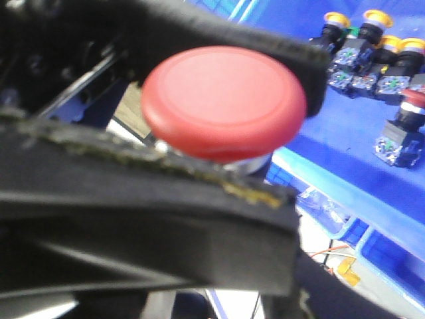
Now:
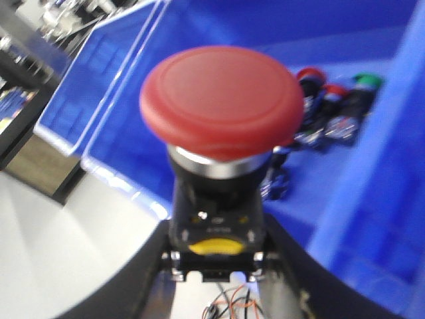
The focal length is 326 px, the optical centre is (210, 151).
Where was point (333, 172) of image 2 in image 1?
out of view
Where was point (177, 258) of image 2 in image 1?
moved
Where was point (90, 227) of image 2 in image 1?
hidden
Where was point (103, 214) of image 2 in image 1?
hidden
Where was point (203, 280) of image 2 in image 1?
moved
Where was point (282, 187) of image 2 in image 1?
[414, 155]
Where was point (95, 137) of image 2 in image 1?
hidden
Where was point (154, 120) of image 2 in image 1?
moved
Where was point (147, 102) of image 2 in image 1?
moved
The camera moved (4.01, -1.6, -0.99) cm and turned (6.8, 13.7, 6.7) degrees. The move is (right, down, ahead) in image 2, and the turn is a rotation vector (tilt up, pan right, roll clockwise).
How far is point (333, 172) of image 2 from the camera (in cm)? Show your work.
Match in image 1: out of view, so can't triangulate
Depth ≈ 37.0 cm
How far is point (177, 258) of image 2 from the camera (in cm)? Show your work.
Match in image 1: it moved, so can't triangulate
Depth ≈ 8.9 cm
